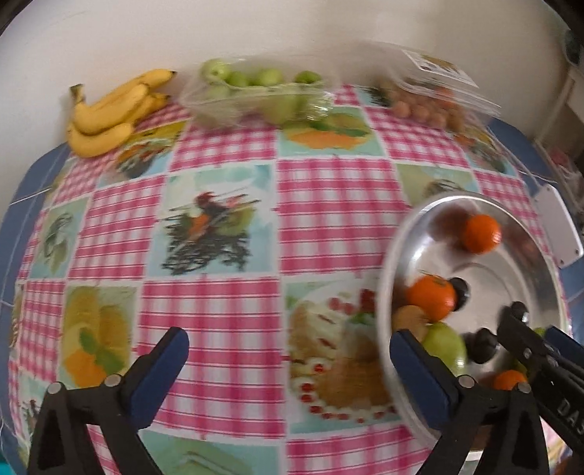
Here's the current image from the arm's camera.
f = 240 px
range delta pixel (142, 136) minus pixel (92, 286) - 11.2 centimetres
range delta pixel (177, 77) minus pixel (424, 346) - 17.8 centimetres
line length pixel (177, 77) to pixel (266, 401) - 45.2 centimetres
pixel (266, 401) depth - 13.9 centimetres
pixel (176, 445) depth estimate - 11.6 centimetres
